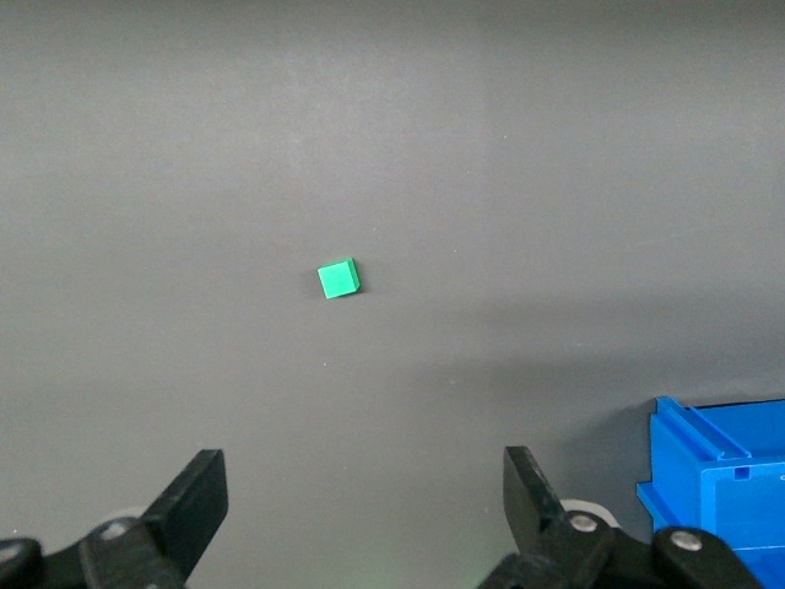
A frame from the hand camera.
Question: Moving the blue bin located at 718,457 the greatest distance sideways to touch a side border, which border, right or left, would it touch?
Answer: left

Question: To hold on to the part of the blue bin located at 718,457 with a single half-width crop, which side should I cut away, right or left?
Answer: left

